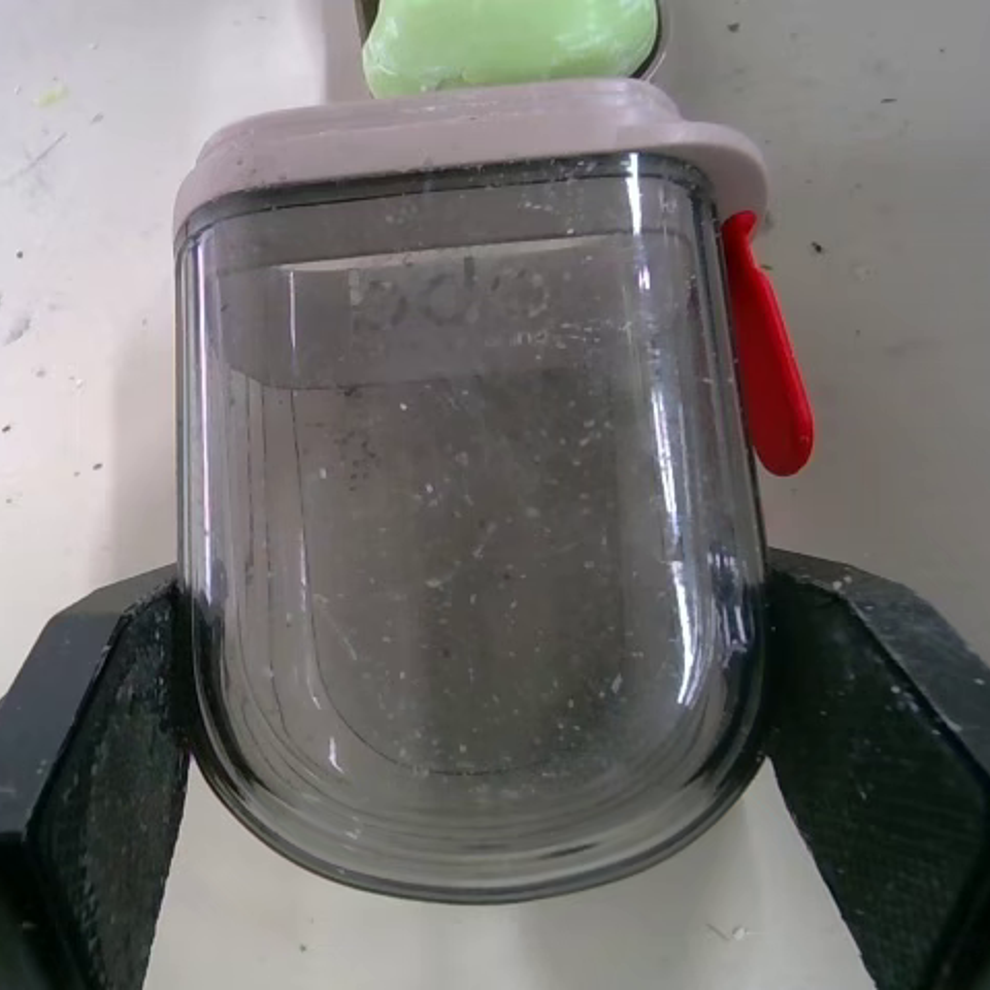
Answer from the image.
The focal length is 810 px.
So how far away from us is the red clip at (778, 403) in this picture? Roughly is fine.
approximately 91 millimetres
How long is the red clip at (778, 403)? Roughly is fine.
approximately 32 millimetres
